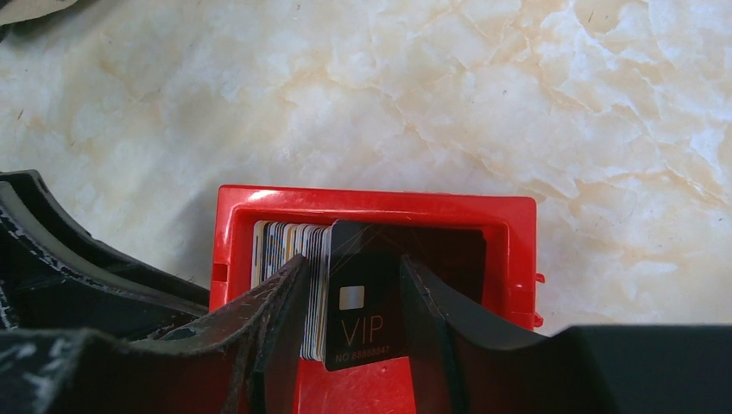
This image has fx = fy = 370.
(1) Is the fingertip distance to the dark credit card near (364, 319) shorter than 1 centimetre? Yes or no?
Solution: No
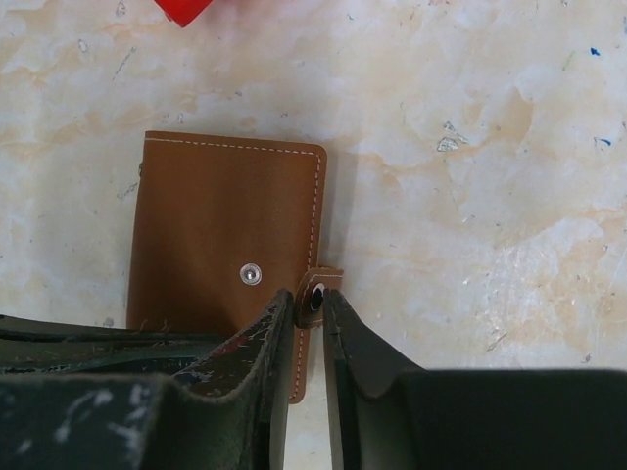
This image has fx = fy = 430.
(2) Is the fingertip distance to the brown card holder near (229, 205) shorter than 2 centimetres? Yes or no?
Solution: No
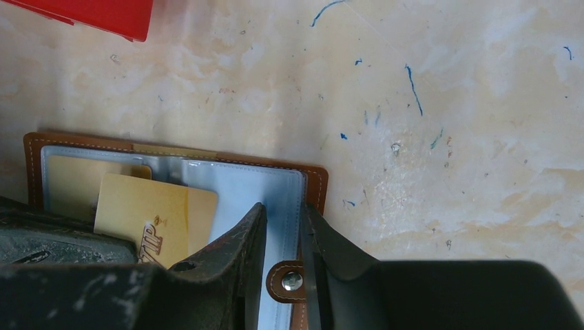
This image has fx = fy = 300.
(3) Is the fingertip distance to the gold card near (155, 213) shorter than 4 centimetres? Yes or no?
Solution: No
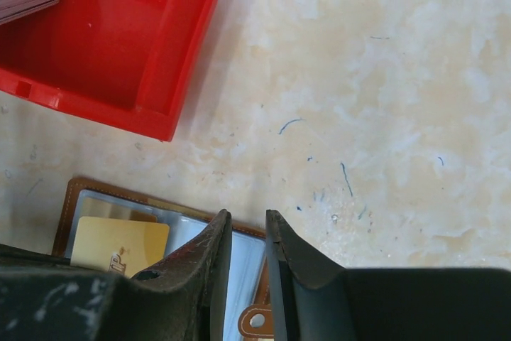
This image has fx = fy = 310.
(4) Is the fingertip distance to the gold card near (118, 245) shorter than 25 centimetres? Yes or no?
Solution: Yes
